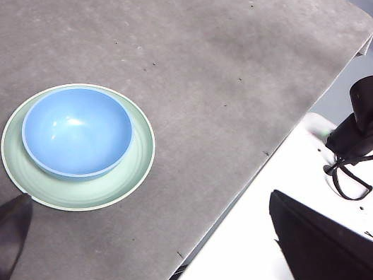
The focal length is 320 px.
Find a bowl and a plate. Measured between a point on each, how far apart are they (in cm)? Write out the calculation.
Bowl: at (77, 131), depth ~ 46.7 cm
Plate: at (139, 158), depth ~ 44.8 cm
Offset across the image ~ 9.9 cm
Depth offset = 46.7 - 44.8 = 1.9 cm
Total distance = sqrt(offset across the image**2 + depth offset**2) = sqrt(9.9**2 + 1.9**2) = 10.1 cm
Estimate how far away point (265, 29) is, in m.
0.713
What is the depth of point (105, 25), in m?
0.618
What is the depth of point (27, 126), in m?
0.411
